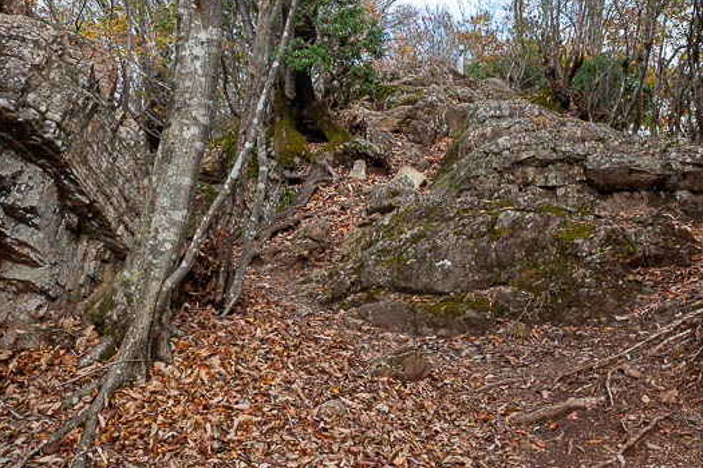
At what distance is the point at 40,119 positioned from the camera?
5.21 meters

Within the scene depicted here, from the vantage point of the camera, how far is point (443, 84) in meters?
17.5

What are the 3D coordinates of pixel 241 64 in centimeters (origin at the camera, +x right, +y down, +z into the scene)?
(-310, -480, 1465)

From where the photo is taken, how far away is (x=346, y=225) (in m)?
10.3

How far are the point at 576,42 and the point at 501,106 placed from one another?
14.4 feet

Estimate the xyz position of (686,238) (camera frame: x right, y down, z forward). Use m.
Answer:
(4.73, 0.06, 7.29)

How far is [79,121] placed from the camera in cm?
563

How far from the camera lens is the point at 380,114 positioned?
14470mm

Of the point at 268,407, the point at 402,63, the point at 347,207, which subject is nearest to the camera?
the point at 268,407

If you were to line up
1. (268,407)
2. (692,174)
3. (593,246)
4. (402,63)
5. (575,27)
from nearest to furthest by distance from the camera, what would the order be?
(268,407)
(593,246)
(692,174)
(575,27)
(402,63)

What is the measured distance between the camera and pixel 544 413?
17.0ft

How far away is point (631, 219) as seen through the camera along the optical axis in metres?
7.62

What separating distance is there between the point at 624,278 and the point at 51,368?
22.2ft

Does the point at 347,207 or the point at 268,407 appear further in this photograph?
the point at 347,207

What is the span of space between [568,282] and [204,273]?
4.79 meters

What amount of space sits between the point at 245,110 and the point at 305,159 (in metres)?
6.09

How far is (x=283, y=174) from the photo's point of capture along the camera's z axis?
12.3m

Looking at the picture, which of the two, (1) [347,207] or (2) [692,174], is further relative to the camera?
(1) [347,207]

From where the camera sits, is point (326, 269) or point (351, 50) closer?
point (326, 269)

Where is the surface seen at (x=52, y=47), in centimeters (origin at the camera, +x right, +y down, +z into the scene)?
(-320, -201, 558)

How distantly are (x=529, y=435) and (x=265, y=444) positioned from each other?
2.52m

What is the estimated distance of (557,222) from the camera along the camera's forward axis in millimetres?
7616

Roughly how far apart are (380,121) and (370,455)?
11.0 meters
